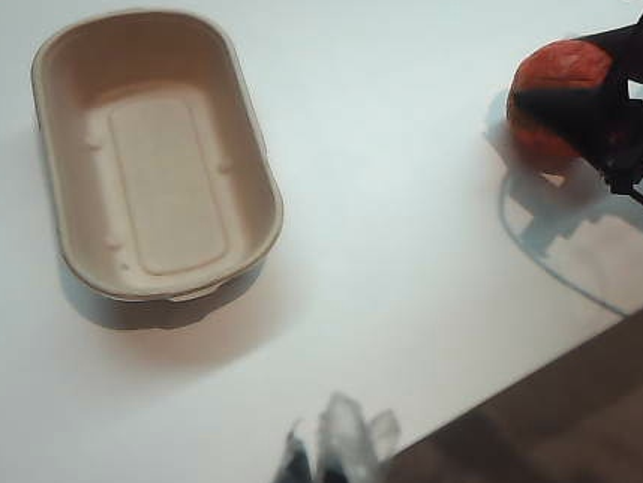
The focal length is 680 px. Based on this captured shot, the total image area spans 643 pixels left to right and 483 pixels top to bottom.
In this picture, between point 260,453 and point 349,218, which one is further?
point 349,218

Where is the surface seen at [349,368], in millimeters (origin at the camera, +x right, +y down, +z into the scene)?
(16, 72, 389)

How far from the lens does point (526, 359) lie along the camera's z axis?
1.307 feet

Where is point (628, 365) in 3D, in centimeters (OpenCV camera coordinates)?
(57.3, 23.1, 124.5)

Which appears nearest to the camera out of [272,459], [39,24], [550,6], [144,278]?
[272,459]

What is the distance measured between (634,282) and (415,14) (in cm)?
25.6

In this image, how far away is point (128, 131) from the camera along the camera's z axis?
17.56 inches

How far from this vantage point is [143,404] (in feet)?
1.228

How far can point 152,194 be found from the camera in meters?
0.427

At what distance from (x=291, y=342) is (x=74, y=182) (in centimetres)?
15.1

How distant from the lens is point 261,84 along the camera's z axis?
473 mm

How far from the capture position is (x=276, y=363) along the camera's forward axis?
388mm

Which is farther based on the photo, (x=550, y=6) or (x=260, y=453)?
(x=550, y=6)

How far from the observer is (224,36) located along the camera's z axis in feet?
1.388

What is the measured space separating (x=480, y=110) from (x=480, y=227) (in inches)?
3.78

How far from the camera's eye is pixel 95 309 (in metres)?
0.395

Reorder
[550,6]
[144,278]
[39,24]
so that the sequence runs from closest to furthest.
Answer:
1. [144,278]
2. [39,24]
3. [550,6]

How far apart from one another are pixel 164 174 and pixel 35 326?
0.113 metres

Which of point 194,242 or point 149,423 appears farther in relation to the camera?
point 194,242

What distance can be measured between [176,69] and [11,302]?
0.175 meters

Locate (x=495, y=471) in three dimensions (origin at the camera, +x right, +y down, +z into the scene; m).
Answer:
(0.293, 0.387, 1.151)

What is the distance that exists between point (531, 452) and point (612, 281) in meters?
0.833

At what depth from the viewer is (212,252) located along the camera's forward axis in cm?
41.2
